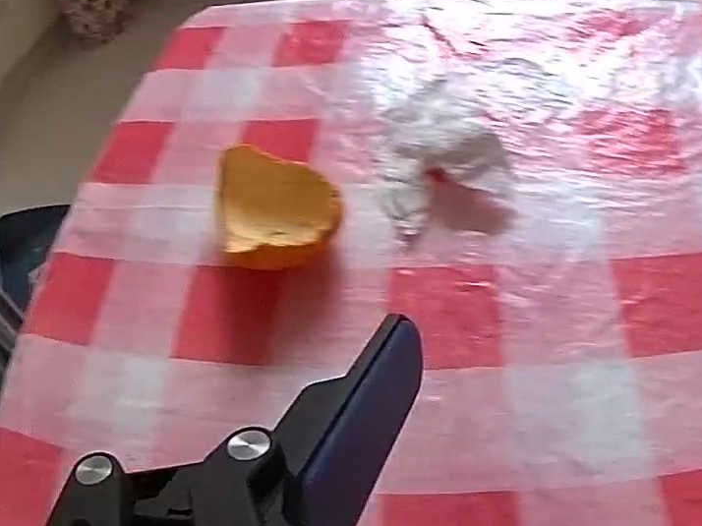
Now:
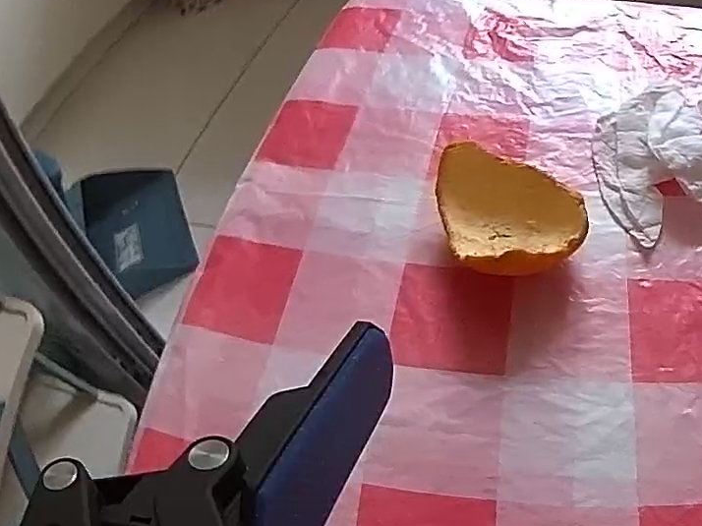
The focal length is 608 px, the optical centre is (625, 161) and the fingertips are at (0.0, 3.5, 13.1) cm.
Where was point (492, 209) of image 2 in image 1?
[266, 208]
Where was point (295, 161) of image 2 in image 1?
[117, 179]
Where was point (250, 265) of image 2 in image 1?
[75, 277]
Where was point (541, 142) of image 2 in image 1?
[328, 140]
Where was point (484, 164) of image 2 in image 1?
[258, 165]
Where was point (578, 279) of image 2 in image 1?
[342, 270]
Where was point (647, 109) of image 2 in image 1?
[428, 98]
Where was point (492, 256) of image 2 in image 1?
[246, 251]
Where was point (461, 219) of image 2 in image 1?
[241, 220]
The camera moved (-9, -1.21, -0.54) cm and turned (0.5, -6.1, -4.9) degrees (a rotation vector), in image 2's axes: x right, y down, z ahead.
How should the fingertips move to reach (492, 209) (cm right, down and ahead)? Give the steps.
Match in image 1: (266, 208)
Lens distortion: too large to triangulate
Depth by eye ≈ 29.3 cm
Right of the camera = (x − centre x) × depth / focal length = (492 − 625) × 29.3 / 608 = -6.4 cm
Down from the camera = (y − centre y) × depth / focal length = (209 − 161) × 29.3 / 608 = 2.3 cm
From the fingertips = (right, down, depth) − fingertips = (-6.4, 2.3, 29.3) − (0.0, 3.5, 13.1) = (-6.4, -1.2, 16.2) cm
Between the fingers? no
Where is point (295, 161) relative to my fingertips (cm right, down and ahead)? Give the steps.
Match in image 1: (117, 179)
Lens distortion: too large to triangulate
Depth by eye ≈ 31.5 cm
Right of the camera ≈ -19.1 cm
Down from the camera ≈ 0.0 cm
From the fingertips = (right, down, depth) − fingertips = (-19.1, 0.0, 31.5) − (0.0, 3.5, 13.1) = (-19.1, -3.5, 18.4) cm
Between the fingers? no
